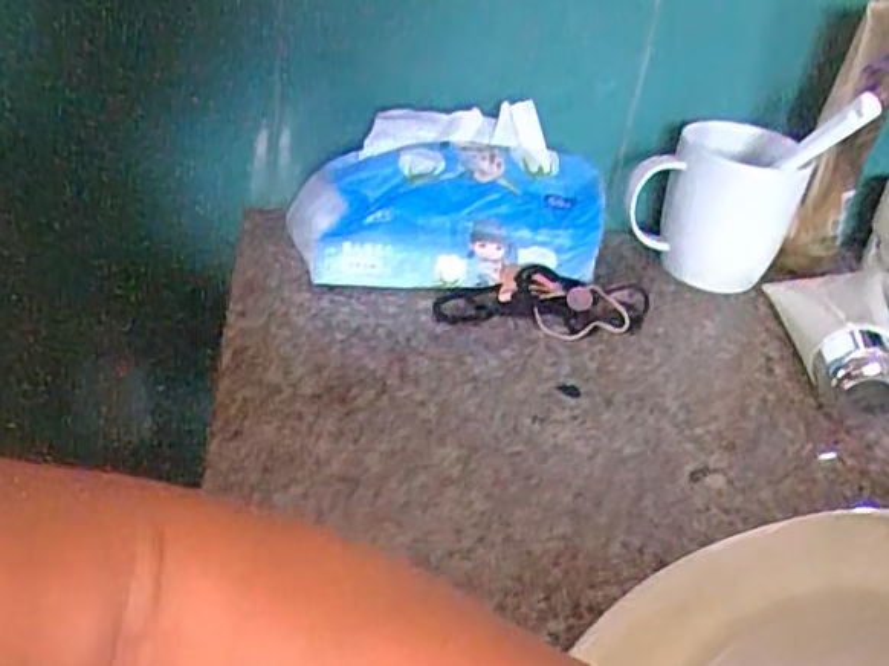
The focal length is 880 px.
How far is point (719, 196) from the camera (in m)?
0.580
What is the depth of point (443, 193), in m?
0.537
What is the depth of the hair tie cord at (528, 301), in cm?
56.1
